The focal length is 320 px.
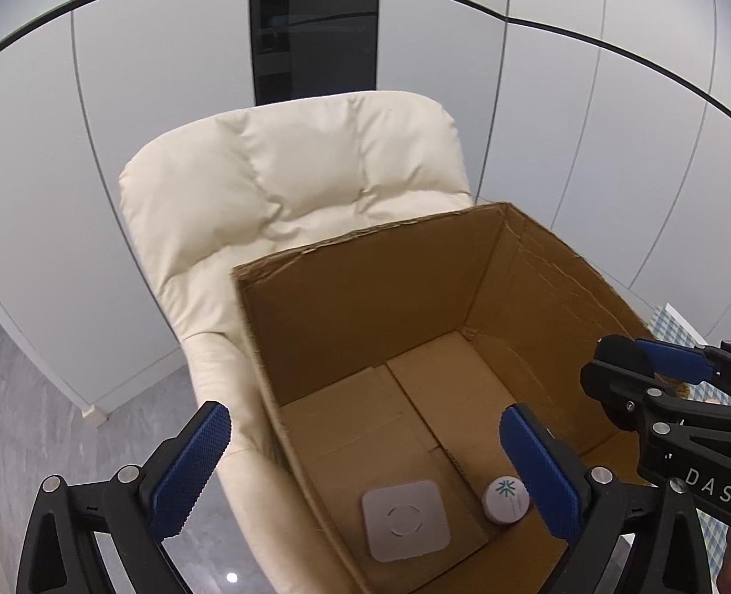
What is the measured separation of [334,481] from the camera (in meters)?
0.30

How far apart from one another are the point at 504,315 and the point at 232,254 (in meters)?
0.35

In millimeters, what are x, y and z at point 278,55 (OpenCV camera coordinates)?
(-196, -552, 563)

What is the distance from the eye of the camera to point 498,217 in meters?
0.33

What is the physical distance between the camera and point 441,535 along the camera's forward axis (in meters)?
0.24

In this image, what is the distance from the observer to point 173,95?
46.9 cm

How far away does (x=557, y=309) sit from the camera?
0.30 m

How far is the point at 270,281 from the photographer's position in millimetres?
235

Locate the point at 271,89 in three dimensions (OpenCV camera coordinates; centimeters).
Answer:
(-21.5, -48.4, 61.1)

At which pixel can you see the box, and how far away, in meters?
(361,294), 0.300 meters

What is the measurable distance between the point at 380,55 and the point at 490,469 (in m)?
0.98

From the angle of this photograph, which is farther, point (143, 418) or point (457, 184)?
point (143, 418)

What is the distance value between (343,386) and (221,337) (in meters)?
0.16

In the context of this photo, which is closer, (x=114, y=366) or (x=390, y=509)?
(x=390, y=509)

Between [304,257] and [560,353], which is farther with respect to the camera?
[560,353]

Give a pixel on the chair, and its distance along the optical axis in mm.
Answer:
(282, 167), 390 mm

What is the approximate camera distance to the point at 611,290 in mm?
235

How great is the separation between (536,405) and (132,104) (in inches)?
33.50

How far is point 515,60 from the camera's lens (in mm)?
998
